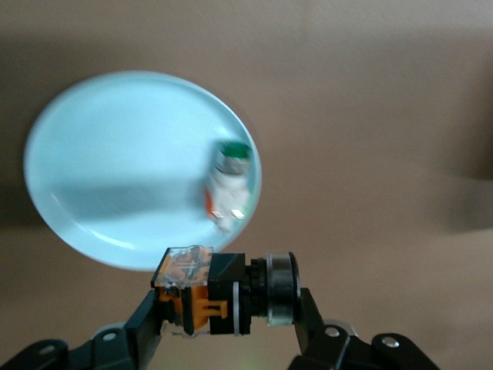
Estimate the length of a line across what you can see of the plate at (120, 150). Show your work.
True size ≈ 18.3 cm
Edge pixels: (32, 200), (251, 136)
Apparent size = sqrt((251 - 32)^2 + (200 - 136)^2) = 228 px
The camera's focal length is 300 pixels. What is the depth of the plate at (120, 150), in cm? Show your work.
Distance from the camera = focal length * true size / apparent size = 300 * 18.3 / 228 = 24.1 cm
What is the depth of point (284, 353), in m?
0.462
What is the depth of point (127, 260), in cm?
29.1
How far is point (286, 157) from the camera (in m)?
0.291
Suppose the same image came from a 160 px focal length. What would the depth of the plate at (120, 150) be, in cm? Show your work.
Distance from the camera = focal length * true size / apparent size = 160 * 18.3 / 228 = 12.8 cm
